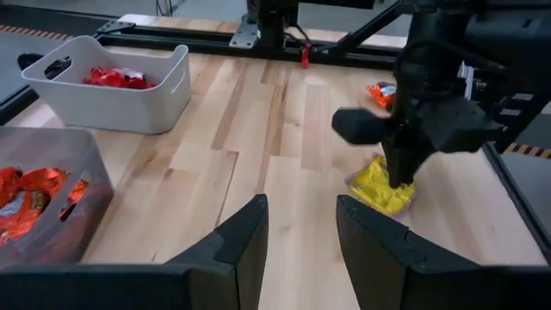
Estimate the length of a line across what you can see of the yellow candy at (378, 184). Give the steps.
True size ≈ 6.7 cm
Opposite edges: (363, 170), (404, 208)
Size in the image = sqrt((404 - 363)^2 + (208 - 170)^2) = 56 px
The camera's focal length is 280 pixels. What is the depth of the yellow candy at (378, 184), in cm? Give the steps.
Distance = focal length * true size / size in the image = 280 * 6.7 / 56 = 33.5 cm
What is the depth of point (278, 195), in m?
0.35
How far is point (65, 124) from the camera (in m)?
0.42
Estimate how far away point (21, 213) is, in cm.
29.4
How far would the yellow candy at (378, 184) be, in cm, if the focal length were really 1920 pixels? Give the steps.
Distance = focal length * true size / size in the image = 1920 * 6.7 / 56 = 229.7 cm
